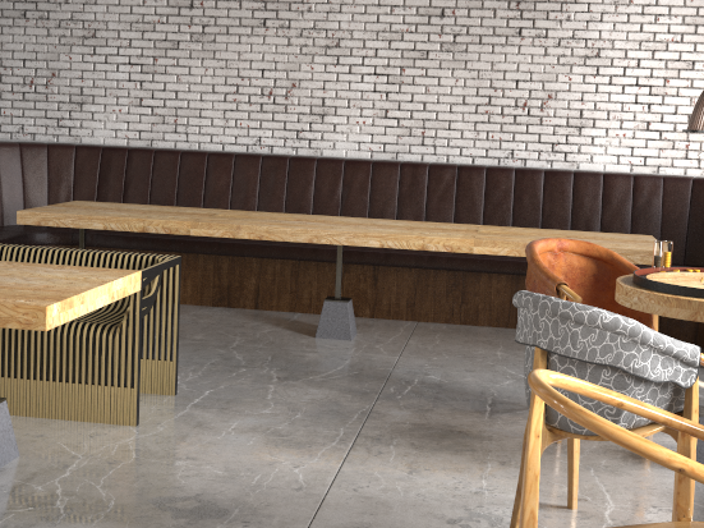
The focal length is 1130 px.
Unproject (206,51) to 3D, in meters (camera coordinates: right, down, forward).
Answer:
(-1.20, -1.75, 9.29)

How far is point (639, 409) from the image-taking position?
2.90 m

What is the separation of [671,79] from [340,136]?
2.64 metres

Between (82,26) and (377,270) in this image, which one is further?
(82,26)

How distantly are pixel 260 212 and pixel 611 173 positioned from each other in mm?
2666

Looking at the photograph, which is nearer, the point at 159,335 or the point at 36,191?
the point at 159,335

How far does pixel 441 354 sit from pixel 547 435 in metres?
3.29

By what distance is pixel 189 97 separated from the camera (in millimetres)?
9351

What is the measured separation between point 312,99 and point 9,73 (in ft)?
8.59

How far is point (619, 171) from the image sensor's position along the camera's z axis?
8.64 metres

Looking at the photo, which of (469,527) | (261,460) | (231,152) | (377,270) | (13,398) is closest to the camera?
(469,527)

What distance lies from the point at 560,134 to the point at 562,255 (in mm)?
3365

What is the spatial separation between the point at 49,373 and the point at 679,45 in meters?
5.66

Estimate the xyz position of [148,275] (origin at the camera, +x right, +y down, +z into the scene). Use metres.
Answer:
(-0.95, 0.05, 5.29)

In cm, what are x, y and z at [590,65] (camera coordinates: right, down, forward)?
(188, -156, 885)

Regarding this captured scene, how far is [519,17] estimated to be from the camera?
888cm

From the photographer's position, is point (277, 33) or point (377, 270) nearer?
point (377, 270)

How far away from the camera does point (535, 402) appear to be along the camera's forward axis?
2623 mm

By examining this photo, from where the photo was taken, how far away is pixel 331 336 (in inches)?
296

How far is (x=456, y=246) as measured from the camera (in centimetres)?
696

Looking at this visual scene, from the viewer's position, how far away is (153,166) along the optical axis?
898cm

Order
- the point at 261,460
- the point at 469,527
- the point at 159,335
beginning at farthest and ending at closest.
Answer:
the point at 159,335 → the point at 261,460 → the point at 469,527

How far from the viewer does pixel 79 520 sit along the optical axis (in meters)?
4.05
